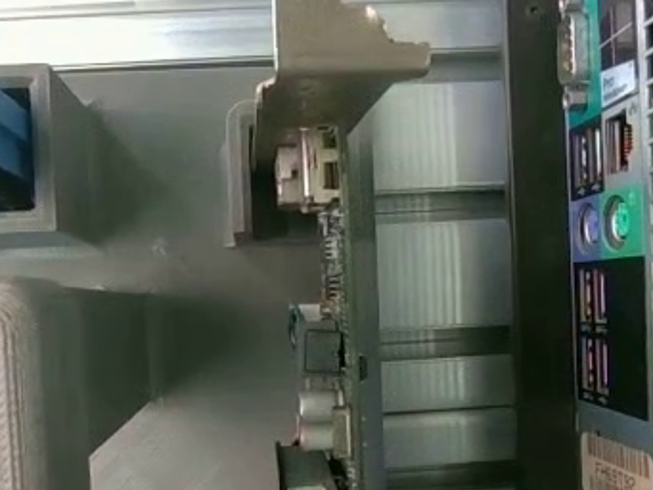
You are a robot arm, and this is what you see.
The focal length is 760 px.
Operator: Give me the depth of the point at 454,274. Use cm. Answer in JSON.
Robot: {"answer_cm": 22.1}
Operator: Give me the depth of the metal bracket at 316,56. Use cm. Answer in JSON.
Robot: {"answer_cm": 9.3}
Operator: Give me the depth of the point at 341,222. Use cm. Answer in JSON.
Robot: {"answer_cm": 13.6}
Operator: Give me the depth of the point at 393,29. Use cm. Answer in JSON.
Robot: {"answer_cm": 22.5}
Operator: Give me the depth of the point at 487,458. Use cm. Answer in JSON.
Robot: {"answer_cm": 21.8}
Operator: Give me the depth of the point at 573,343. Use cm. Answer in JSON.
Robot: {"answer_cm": 20.2}
